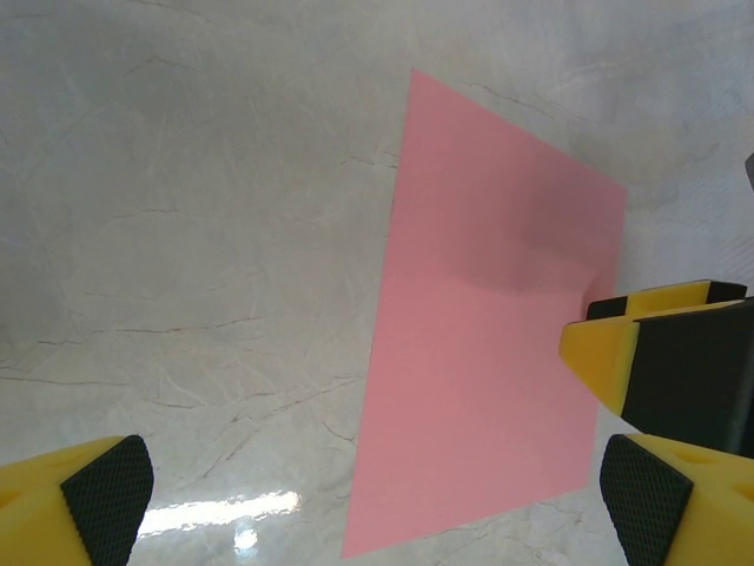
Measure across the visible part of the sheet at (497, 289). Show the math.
Real size ≈ 19.6 cm
Edges: (464, 522), (520, 129)
Apparent size = √((520 − 464)² + (522 − 129)²) = 397 px
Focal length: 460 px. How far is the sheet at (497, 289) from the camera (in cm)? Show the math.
Depth = focal length × real size / apparent size = 460 × 19.6 / 397 = 22.7 cm
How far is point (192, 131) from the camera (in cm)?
13.5
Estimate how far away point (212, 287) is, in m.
0.142
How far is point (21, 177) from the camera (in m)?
0.111
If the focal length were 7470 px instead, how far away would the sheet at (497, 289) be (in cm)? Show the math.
Depth = focal length × real size / apparent size = 7470 × 19.6 / 397 = 368.8 cm
